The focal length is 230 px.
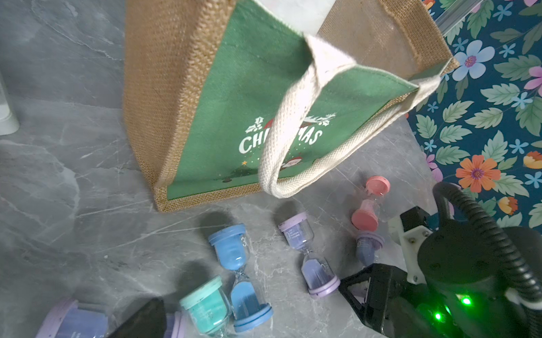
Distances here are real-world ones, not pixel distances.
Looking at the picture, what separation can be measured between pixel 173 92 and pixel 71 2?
1.088ft

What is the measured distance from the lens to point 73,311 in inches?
7.20

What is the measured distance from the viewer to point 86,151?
263 millimetres

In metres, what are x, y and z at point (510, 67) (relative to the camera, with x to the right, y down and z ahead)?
(0.548, -0.216, 0.506)

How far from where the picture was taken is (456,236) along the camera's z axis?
0.156 metres

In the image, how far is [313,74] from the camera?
0.368ft

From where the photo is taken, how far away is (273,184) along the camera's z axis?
6.77 inches

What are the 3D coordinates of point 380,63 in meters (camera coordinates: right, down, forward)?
(0.132, -0.118, 0.274)

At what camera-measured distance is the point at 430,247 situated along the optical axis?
16.6 centimetres

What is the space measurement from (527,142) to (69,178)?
0.822 metres

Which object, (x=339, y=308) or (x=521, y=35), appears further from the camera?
(x=521, y=35)

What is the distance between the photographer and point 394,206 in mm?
467

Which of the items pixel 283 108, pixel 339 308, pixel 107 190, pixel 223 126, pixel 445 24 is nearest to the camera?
pixel 283 108

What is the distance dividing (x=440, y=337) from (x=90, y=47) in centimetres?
43.1

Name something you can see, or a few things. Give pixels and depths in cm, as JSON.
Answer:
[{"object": "purple hourglass", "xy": [368, 247], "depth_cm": 36.7}, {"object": "pink hourglass", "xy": [366, 217], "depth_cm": 36.9}, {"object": "canvas bag", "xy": [248, 97], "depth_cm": 15.9}]

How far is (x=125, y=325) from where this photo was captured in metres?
0.076

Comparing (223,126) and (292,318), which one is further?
(292,318)

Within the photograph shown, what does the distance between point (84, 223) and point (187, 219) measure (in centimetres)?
9.5
